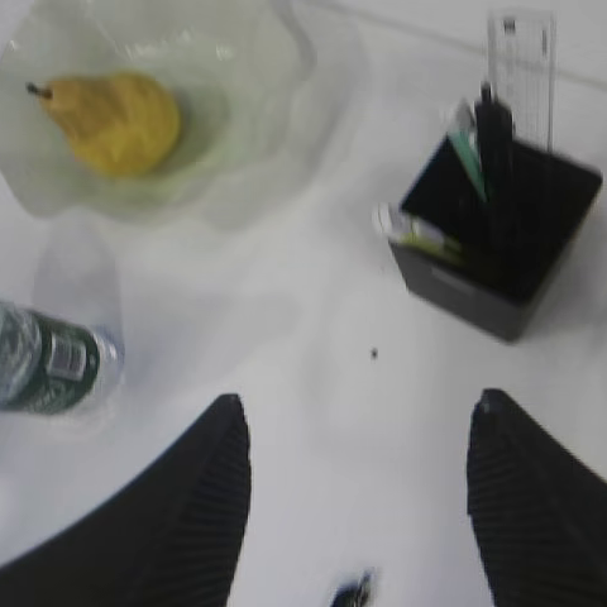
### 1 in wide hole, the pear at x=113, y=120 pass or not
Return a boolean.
False

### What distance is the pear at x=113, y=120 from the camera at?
39.6 cm

